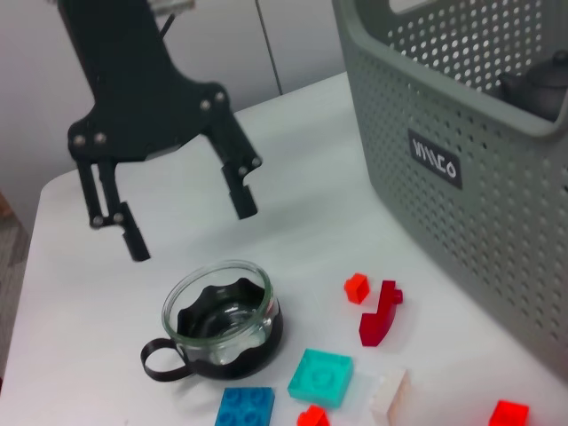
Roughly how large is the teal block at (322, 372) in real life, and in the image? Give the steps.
True size ≈ 3.3 cm
Endpoints: (313, 403), (328, 352)
Size in the image = √((328 - 313)² + (403 - 352)²) = 53 px
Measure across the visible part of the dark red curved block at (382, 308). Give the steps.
True size ≈ 4.8 cm
Endpoints: (363, 345), (395, 286)
Size in the image = √((395 - 363)² + (345 - 286)²) = 67 px
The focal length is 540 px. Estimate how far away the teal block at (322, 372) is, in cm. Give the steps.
Depth = focal length × true size / size in the image = 540 × 3.3 / 53 = 33.6 cm
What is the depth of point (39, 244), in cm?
56.8
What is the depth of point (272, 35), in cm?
70.4
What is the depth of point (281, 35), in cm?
70.7
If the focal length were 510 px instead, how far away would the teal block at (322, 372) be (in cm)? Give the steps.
Depth = focal length × true size / size in the image = 510 × 3.3 / 53 = 31.8 cm
